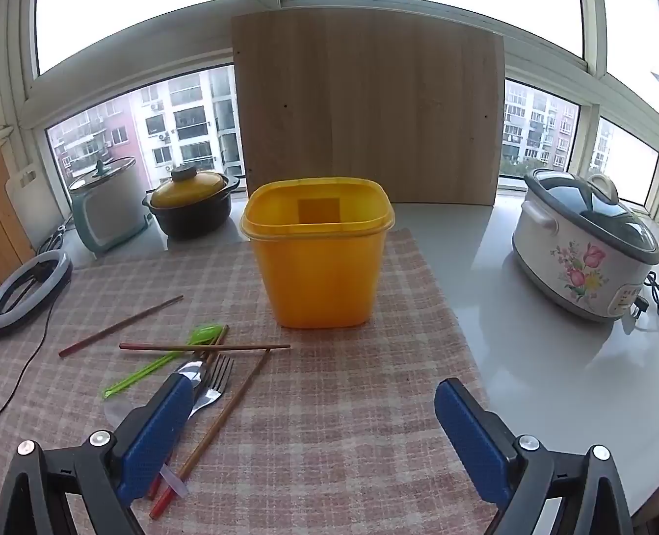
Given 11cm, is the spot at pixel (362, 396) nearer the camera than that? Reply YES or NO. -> NO
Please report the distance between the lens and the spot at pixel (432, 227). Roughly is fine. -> 54cm
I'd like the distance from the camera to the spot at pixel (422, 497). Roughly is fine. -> 19cm
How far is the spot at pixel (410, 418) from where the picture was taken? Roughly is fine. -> 25cm
